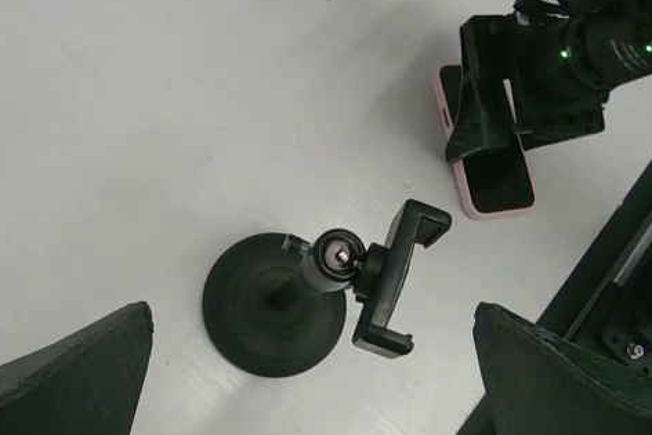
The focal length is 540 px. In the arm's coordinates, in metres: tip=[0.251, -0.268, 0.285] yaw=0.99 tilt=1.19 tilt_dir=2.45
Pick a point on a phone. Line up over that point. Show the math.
Phone: at (495, 182)
Spot straight below the gripper: (221, 375)
Error right in the picture ≈ 0.236 m
Error up in the picture ≈ 0.175 m
Picture right, in the arm's axes = (cos(yaw), sin(yaw)) = (cos(0.99), sin(0.99)) = (0.549, 0.836)
Picture up, in the arm's axes = (-sin(yaw), cos(yaw)) = (-0.836, 0.549)
Move = error right · picture right + error up · picture up = 0.236 · (0.549, 0.836) + 0.175 · (-0.836, 0.549) = (-0.017, 0.293) m
Target = tip + move = (0.251, -0.268) + (-0.017, 0.293) = (0.234, 0.025) m
Distance to move = √((-0.017)² + 0.293²) = 0.293 m
Lined up before the move (within 0.02 m)? 0.293 ≥ 0.02, so no
